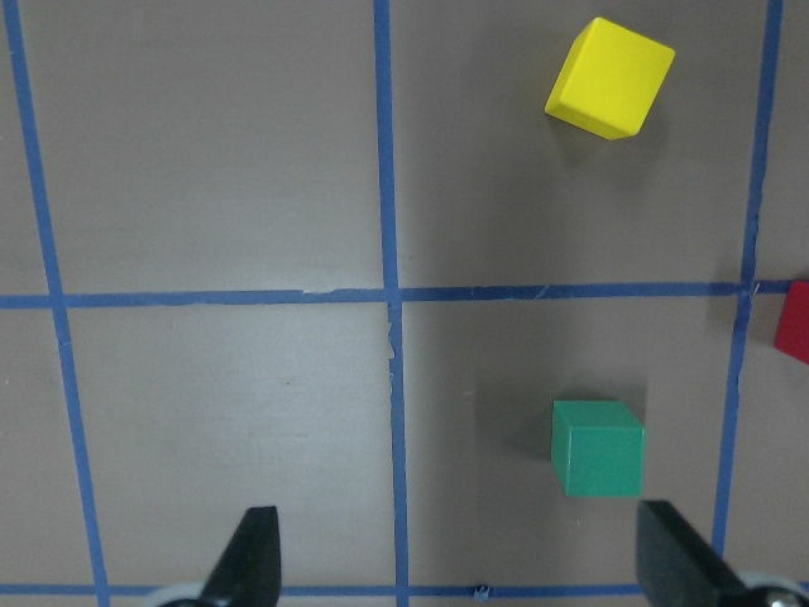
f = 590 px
In the gripper frame, the vertical correction needed to align with the red block at 790,319 is 0.8 inches up.
The Euclidean distance from the gripper fingertips to the green block at 599,439 is 9.7 inches.
Taken left-right from the claw, the yellow block at 613,70 is located 4.0 inches to the right.
Lining my fingers up with the red block at 790,319 takes a sideways move of 9.7 inches to the right.
Seen from the camera, the yellow block at 613,70 lies at a depth of 12.9 inches.
The remaining forward travel before the fingers are even with the red block at 790,319 is 9.6 inches.
